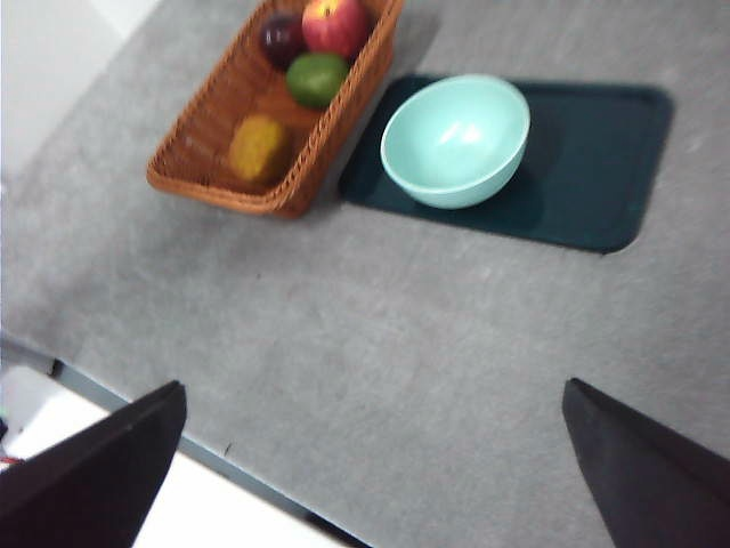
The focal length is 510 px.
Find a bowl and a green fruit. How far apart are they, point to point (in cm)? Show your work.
Bowl: at (457, 139), depth ≈ 46.0 cm
Green fruit: at (316, 78), depth ≈ 50.8 cm
Gap in the image plane ≈ 15.0 cm
Depth gap = 50.8 - 46.0 = 4.8 cm
Total distance = √(gap in the image plane² + depth gap²) = √(15.0² + 4.8²) = 15.7 cm
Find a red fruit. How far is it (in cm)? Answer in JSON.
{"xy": [334, 25], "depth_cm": 51.2}
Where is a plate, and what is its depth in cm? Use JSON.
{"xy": [594, 171], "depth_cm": 41.4}
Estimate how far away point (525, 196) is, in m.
0.425
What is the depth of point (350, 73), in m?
0.482
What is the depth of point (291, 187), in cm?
44.1
